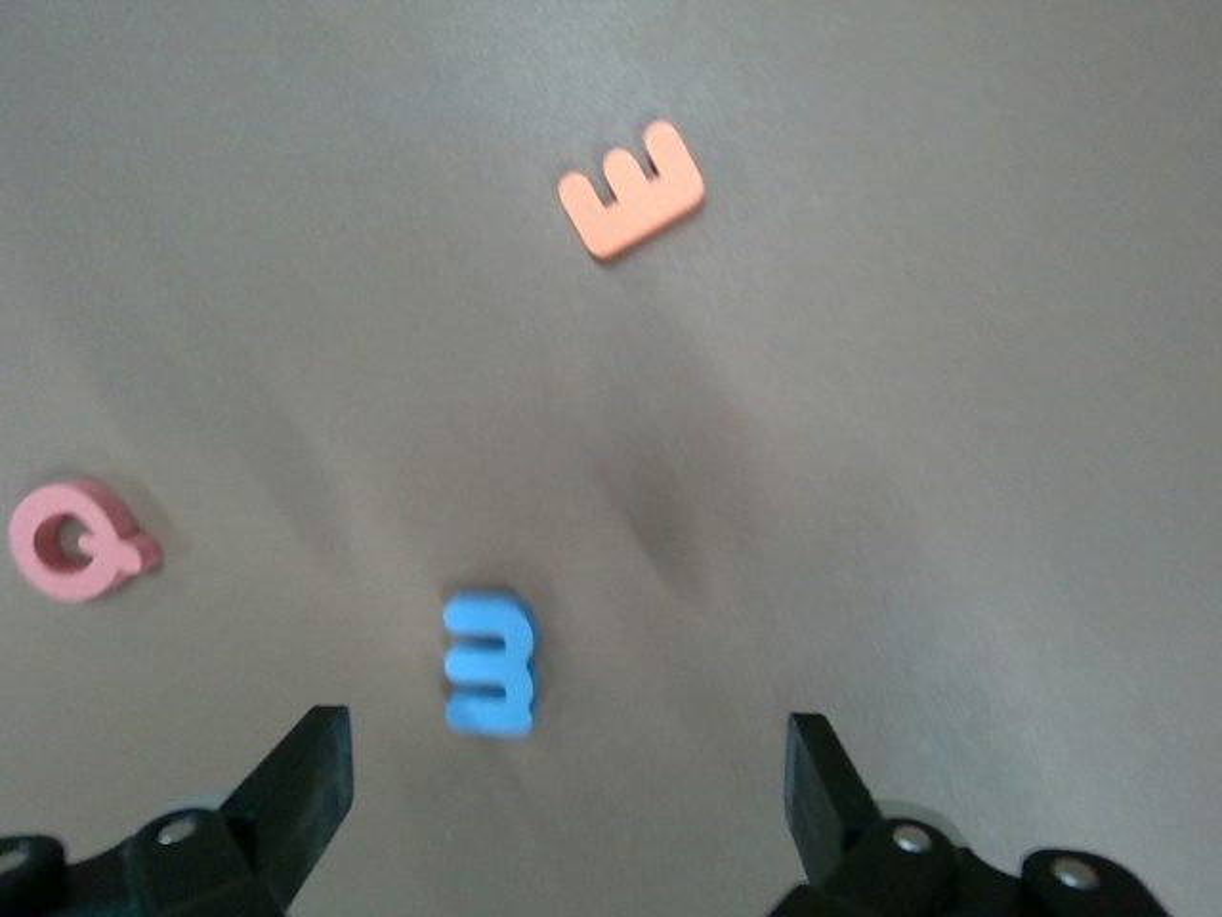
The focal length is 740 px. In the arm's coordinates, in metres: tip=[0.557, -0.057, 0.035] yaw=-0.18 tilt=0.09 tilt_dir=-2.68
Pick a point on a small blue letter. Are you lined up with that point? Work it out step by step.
Small blue letter: pixel (489, 677)
Spot straight below the gripper: (590, 672)
Offset right in the picture ≈ -0.026 m
Offset up in the picture ≈ 0.001 m
Picture right, in the arm's axes = (cos(yaw), sin(yaw)) = (cos(-0.18), sin(-0.18)) = (0.984, -0.179)
Picture up, in the arm's axes = (-sin(yaw), cos(yaw)) = (0.179, 0.984)
Move = offset right × picture right + offset up × picture up = -0.026 × (0.984, -0.179) + 0.001 × (0.179, 0.984) = (-0.025, 0.006) m
Goal = tip + move = (0.557, -0.057) + (-0.025, 0.006) = (0.532, -0.051) m
Distance to move = √((-0.025)² + 0.006²) = 0.026 m
Lined up (within 0.02 m)? 0.026 ≥ 0.02, so no
